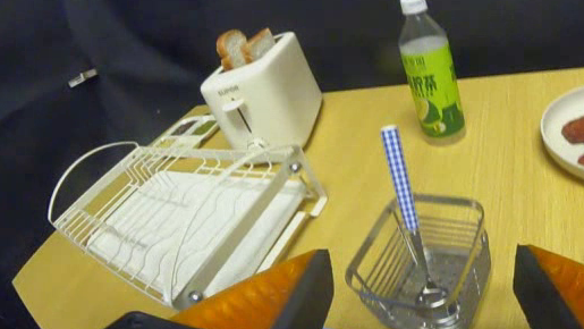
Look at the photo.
How far is the white dish rack at pixel (189, 217) from me, looking through this camera? Report lengths in cm. Answer: 54.9 cm.
What is the distance between the green drink bottle at pixel (430, 76) and the white dish rack at pixel (189, 217), measured point to point? Report lengths in cm. Answer: 40.9 cm.
How big is the depth gap between the cream toaster at pixel (262, 99) and the green drink bottle at pixel (430, 76)? Report lengths in cm. Answer: 12.8 cm.
Find the distance between the spoon at pixel (406, 211) and the camera. Report lengths in cm. Answer: 26.0 cm.
Camera-to-point at (492, 270) range? Report lengths in cm. Answer: 27.4 cm.
How far away from the viewer does the point at (203, 169) sit? Report lengths in cm. Answer: 65.4 cm.
